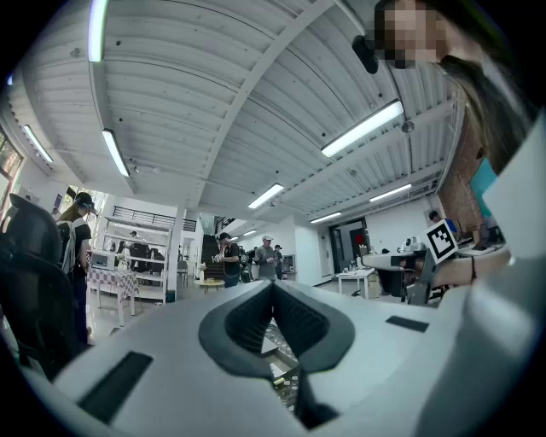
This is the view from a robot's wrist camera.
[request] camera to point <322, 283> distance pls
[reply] It's 4.68 m away.
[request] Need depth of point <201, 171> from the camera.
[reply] Its depth is about 2.40 m.
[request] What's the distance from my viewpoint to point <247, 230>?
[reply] Its depth is about 5.84 m.
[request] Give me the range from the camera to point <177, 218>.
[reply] That's 3.17 m.
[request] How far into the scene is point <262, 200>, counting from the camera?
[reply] It's about 2.84 m away.
